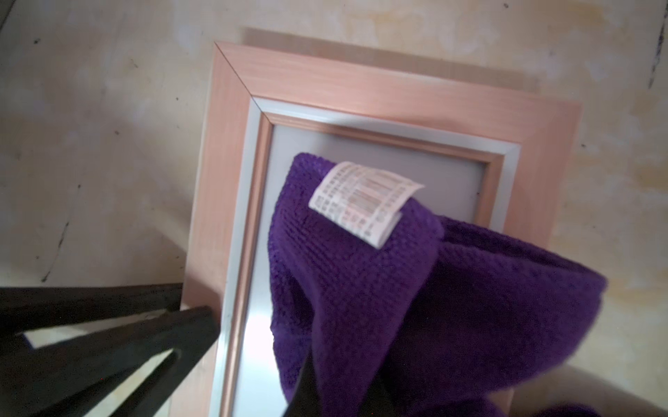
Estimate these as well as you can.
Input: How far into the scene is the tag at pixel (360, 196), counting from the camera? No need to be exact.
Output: The range from the camera to the tag at pixel (360, 196) is 7cm.
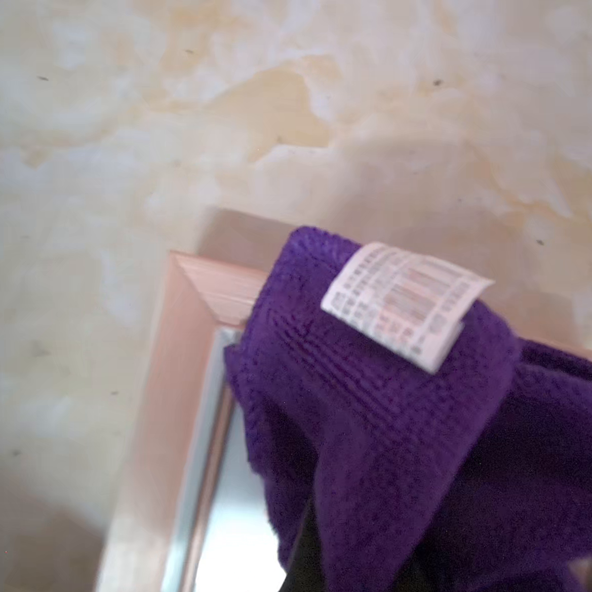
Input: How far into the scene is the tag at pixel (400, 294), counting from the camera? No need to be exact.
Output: The range from the camera to the tag at pixel (400, 294) is 7cm.
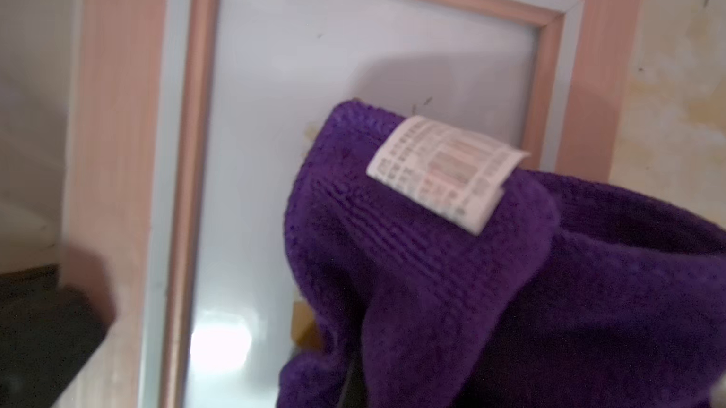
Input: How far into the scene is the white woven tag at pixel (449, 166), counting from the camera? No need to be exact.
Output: The range from the camera to the white woven tag at pixel (449, 166) is 6cm.
